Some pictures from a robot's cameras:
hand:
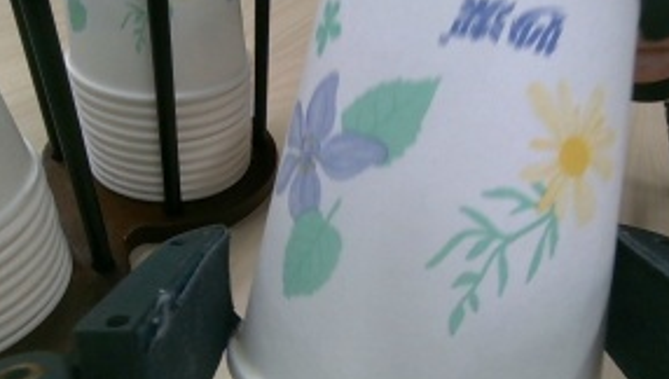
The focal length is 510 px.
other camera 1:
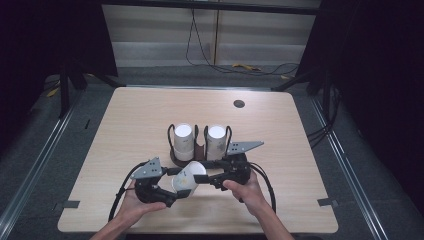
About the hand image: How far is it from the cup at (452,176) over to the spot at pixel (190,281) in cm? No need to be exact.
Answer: 4 centimetres.
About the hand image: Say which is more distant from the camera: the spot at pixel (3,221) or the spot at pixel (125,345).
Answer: The spot at pixel (3,221).
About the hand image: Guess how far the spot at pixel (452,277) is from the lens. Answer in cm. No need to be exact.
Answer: 6 centimetres.
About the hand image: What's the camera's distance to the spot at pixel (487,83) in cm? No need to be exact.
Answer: 6 centimetres.
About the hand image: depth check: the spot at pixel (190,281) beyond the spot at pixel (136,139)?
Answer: Nope.
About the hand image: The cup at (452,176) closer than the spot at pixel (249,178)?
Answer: Yep.
